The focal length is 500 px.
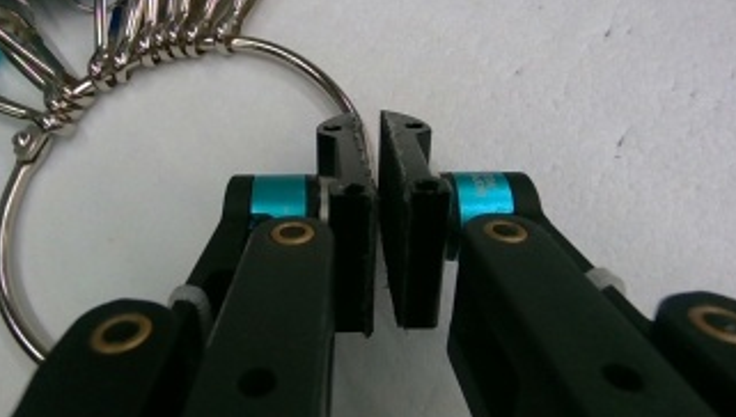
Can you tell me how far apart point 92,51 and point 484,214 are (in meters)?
0.113

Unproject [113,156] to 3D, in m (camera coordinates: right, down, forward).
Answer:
(-0.060, -0.012, 0.112)

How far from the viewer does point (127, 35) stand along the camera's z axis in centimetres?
11.8

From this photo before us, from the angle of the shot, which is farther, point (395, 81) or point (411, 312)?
point (395, 81)

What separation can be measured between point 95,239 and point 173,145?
1.07 inches

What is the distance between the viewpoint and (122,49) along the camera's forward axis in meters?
0.118

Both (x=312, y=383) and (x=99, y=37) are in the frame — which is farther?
(x=99, y=37)

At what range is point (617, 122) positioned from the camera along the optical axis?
0.120 meters

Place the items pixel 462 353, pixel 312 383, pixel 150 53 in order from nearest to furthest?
pixel 312 383, pixel 462 353, pixel 150 53

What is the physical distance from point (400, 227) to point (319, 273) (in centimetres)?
2.3

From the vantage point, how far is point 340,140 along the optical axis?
0.086 meters

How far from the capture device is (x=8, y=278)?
0.100 meters

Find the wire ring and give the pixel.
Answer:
(3, 241)

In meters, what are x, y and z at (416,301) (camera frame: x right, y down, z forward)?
(0.007, 0.014, 0.080)

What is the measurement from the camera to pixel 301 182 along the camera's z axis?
0.077m

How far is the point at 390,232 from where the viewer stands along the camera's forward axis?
0.280 ft

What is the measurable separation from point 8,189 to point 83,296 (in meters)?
0.033

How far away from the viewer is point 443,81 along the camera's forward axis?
0.124m
